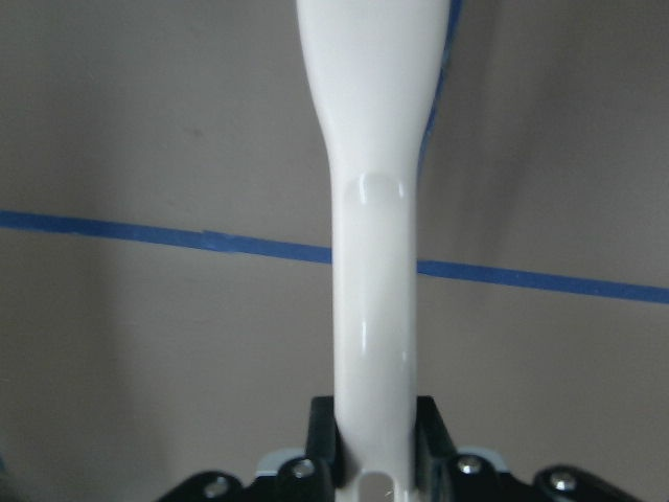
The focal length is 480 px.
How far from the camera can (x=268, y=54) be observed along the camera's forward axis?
218 mm

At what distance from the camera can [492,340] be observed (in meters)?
0.285

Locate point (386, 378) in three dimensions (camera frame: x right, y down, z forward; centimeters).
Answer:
(1.3, 3.7, 13.6)

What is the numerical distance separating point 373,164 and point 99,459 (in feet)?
0.997

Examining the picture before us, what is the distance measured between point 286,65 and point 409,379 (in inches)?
5.97

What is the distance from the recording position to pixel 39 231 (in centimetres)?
25.5

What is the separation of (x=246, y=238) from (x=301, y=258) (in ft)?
0.103

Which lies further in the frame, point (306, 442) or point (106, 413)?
point (106, 413)

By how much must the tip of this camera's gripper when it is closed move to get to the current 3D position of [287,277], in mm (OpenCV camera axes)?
(-40, -43, 107)

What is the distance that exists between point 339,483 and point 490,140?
17.1cm

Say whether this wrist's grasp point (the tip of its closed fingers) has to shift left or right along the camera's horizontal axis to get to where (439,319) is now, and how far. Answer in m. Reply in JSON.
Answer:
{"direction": "right", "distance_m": 0.046}

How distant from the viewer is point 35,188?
0.245 metres

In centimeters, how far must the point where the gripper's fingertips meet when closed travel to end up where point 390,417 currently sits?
2.6

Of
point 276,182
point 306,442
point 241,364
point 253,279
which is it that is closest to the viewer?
point 306,442

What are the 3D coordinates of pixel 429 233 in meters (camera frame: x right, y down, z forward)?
(0.047, -0.007, 0.256)

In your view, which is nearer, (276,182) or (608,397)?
(276,182)

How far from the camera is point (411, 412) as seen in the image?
0.140 meters

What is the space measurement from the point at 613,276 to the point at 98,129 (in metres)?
0.279

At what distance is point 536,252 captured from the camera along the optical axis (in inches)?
10.27

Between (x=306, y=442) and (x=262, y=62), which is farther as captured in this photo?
(x=262, y=62)

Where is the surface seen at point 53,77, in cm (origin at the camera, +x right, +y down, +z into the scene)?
(-13.2, -7.8, 22.1)

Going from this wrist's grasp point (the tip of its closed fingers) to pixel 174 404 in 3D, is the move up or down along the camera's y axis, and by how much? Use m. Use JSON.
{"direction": "down", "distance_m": 0.039}

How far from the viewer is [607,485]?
103mm

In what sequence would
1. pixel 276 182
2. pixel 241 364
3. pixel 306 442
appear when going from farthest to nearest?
1. pixel 241 364
2. pixel 276 182
3. pixel 306 442

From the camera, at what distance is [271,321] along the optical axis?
0.915 feet

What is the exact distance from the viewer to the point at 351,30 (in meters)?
0.134

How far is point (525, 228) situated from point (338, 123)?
0.153 metres
